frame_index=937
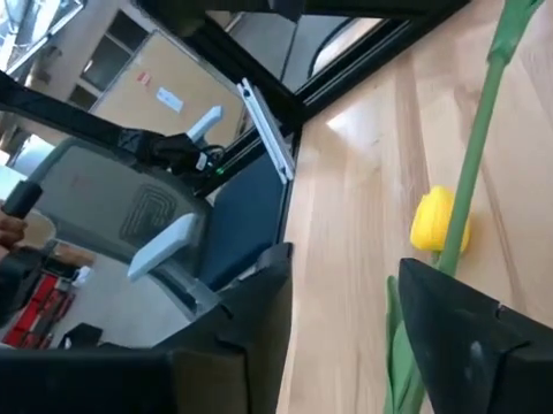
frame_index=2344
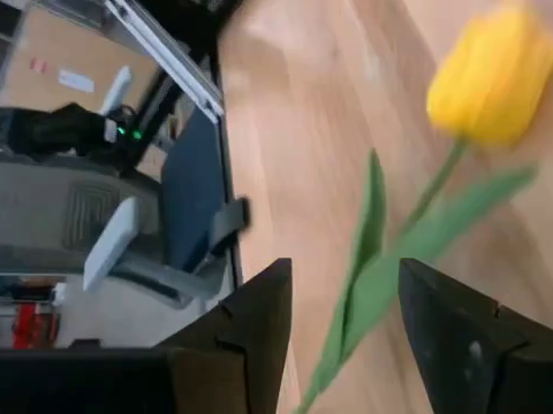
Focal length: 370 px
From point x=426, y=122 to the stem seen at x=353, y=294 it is 0.09 meters.
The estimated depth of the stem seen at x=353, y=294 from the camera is 0.15 meters.
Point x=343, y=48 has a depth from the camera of 0.24 meters.
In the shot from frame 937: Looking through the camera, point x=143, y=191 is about 1.42 meters away.
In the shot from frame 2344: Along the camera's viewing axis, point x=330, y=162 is 0.22 meters out.
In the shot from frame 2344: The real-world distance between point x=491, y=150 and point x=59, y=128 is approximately 0.52 meters.
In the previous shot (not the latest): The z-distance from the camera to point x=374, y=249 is 0.31 meters.
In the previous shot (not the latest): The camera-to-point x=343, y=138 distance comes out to 0.44 meters.
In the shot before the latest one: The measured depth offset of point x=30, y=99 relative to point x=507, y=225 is 0.37 meters.
